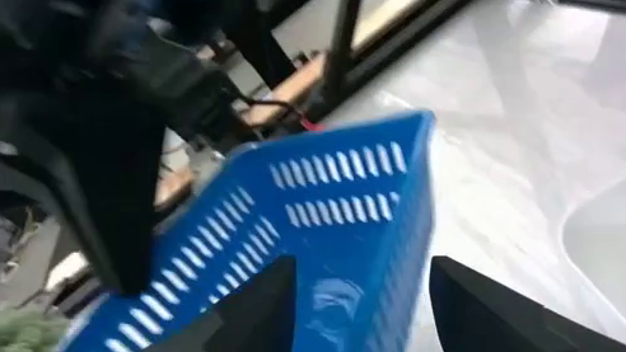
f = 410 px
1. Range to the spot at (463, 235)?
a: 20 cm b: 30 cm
b
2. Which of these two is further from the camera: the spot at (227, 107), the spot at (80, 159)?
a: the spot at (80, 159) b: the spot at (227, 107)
b
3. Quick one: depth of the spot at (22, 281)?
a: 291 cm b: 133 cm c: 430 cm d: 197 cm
a
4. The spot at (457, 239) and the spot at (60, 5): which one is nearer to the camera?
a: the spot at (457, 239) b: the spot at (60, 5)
b
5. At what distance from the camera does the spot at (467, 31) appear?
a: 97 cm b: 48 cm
b
